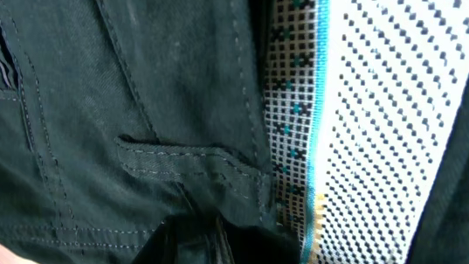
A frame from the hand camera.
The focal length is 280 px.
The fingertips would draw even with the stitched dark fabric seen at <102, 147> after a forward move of 28 millimeters.
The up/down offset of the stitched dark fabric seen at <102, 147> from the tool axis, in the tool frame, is 16 millimeters up.
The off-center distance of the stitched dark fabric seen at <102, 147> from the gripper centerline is 41 millimeters left.
